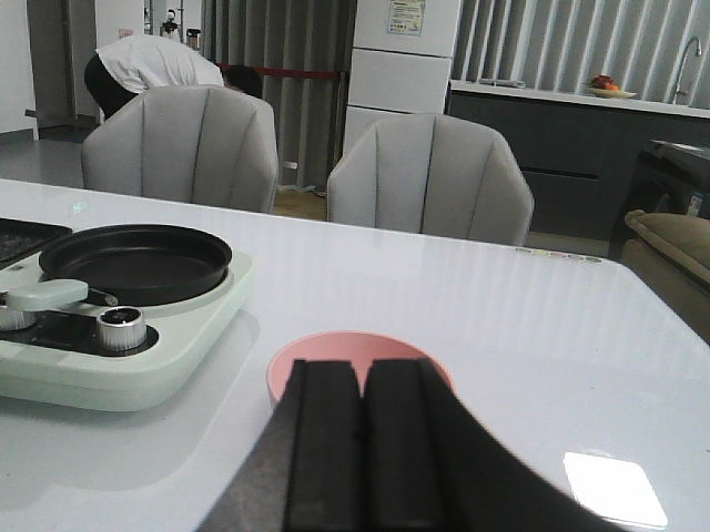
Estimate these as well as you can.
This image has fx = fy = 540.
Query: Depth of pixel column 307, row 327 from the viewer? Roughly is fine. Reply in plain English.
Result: The estimated depth of pixel column 307, row 327 from the camera is 57 centimeters.
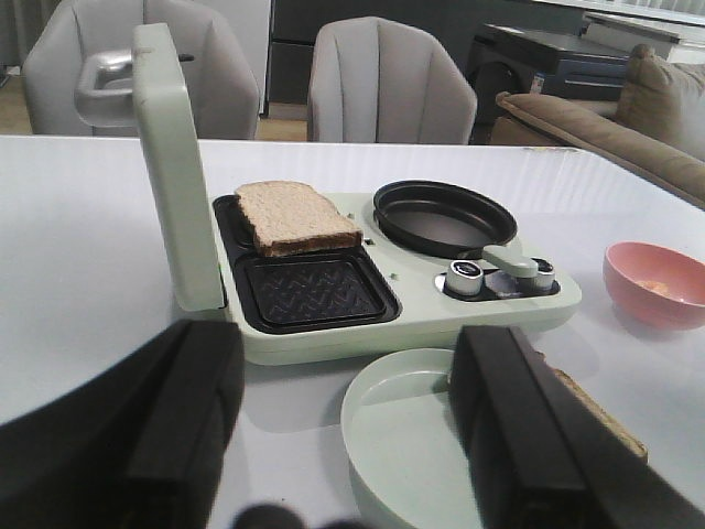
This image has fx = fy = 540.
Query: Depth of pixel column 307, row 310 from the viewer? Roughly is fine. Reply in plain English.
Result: The estimated depth of pixel column 307, row 310 from the camera is 45 centimeters.
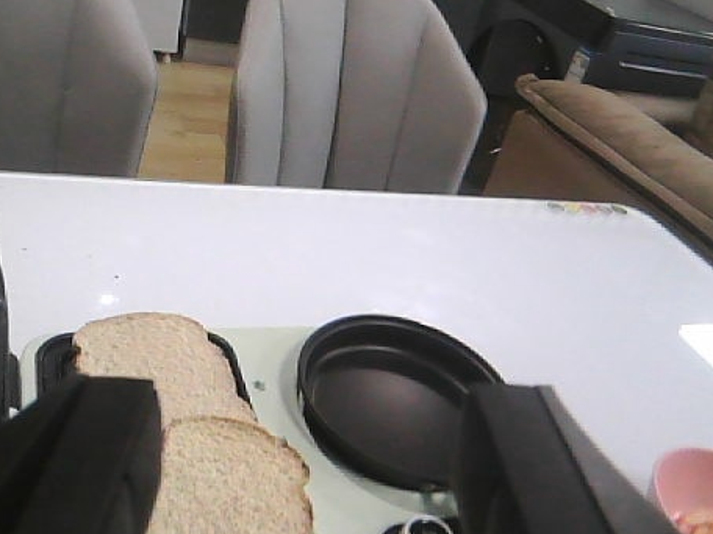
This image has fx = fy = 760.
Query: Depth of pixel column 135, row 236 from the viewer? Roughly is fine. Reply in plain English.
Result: The estimated depth of pixel column 135, row 236 from the camera is 76 centimeters.
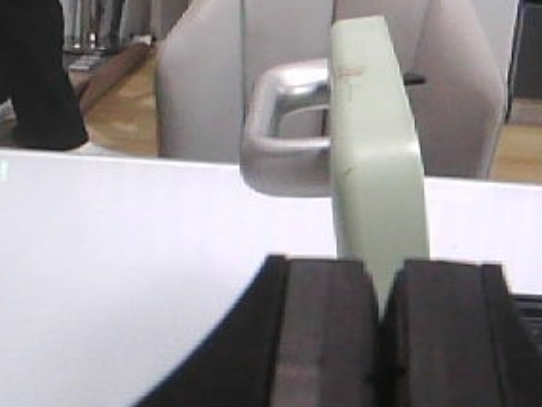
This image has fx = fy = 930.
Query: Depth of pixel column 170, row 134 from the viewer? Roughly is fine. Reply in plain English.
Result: The estimated depth of pixel column 170, row 134 from the camera is 130 centimeters.
